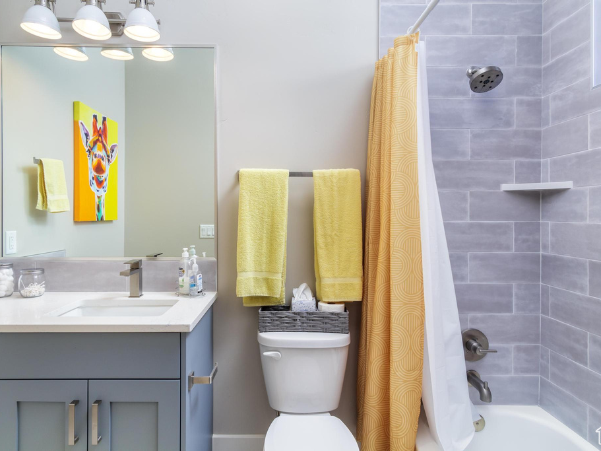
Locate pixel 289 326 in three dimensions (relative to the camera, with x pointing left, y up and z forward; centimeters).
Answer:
(5, -42, 147)

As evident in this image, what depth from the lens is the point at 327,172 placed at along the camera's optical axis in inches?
61.6

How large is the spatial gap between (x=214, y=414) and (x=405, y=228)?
122cm

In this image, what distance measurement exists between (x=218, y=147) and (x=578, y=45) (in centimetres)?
155

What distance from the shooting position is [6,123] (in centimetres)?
156

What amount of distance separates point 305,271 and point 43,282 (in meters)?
1.16

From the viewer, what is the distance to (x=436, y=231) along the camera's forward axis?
4.32ft

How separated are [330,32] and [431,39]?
0.47m

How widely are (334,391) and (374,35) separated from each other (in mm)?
1585

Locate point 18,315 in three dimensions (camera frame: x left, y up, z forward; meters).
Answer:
(0.97, -0.31, 1.18)

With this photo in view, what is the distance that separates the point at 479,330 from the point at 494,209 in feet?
1.85

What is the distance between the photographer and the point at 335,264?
1553 mm

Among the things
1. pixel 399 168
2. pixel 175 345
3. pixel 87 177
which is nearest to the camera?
pixel 175 345

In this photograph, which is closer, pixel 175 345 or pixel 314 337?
pixel 175 345

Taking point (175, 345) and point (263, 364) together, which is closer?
point (175, 345)

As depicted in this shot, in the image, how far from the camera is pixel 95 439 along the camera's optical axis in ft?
3.63

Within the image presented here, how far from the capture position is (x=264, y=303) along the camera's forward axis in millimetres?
1561

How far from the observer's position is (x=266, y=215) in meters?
1.55

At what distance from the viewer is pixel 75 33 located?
63.2 inches

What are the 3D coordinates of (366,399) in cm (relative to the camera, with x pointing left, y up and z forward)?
(-26, -70, 145)

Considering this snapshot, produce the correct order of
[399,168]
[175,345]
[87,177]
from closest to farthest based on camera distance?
[175,345]
[399,168]
[87,177]

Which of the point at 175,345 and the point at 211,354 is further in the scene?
the point at 211,354

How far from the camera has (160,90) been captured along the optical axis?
62.8 inches
